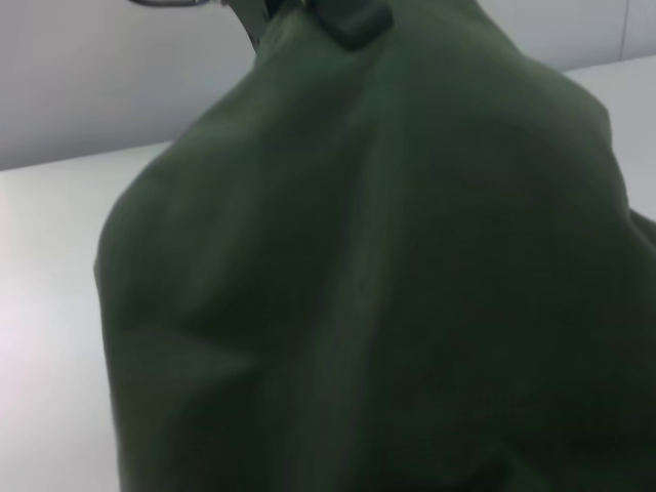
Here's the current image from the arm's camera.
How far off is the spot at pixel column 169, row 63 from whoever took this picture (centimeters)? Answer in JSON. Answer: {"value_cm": 65.9}
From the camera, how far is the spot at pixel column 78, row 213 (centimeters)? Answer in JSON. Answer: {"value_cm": 51.8}
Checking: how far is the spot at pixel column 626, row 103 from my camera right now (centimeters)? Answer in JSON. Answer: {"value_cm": 65.9}
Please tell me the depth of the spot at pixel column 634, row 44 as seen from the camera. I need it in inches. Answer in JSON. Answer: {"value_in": 32.2}
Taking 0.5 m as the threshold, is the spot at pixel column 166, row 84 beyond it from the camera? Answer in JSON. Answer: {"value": true}
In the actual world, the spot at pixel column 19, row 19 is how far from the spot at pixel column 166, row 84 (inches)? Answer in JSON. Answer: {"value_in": 5.8}
